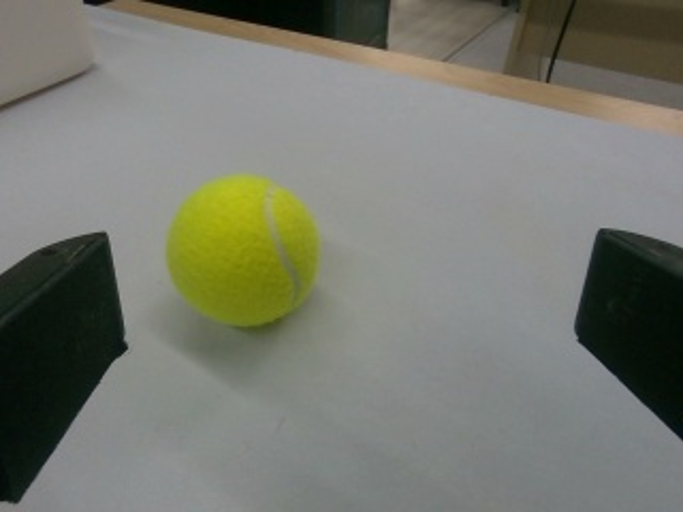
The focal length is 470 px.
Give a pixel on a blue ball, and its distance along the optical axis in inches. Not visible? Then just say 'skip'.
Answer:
skip
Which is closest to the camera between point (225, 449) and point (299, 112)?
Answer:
Point (225, 449).
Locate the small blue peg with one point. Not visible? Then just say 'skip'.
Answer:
skip
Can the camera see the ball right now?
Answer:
Yes.
